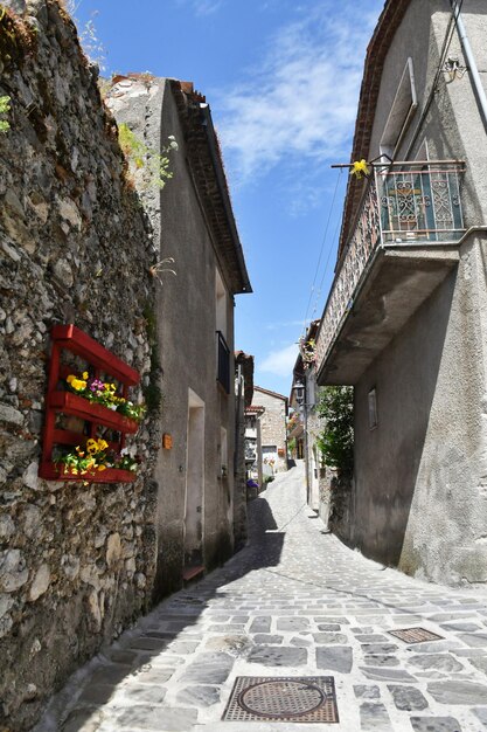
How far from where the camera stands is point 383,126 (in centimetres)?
905

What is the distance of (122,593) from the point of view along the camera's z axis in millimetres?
3943

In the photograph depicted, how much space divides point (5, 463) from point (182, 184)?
18.1ft

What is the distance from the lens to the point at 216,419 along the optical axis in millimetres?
9016

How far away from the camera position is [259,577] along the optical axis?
7.43m

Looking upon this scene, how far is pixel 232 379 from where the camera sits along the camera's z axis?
11602 mm

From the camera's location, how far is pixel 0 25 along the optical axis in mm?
2615

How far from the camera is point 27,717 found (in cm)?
238

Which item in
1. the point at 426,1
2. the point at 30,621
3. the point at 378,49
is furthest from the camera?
the point at 378,49

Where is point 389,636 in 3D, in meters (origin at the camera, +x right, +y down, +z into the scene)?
(1.04, 1.93, 3.75)

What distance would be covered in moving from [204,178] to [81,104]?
4.47 m

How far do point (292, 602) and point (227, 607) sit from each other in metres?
0.65

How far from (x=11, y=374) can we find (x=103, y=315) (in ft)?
4.73

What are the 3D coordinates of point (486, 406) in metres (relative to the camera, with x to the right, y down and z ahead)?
(2.32, 0.38, 5.02)

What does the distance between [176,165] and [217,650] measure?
5.63 metres

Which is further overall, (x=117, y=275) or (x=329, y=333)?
(x=329, y=333)

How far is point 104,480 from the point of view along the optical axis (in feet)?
10.7

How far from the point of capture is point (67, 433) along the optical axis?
9.74 ft

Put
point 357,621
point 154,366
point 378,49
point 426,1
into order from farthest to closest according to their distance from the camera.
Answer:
point 378,49 → point 426,1 → point 154,366 → point 357,621

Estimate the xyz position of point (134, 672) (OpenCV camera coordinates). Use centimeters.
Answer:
(-66, 185, 318)

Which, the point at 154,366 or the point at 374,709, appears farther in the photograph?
the point at 154,366

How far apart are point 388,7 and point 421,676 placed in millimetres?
8632

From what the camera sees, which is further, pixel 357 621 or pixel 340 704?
pixel 357 621
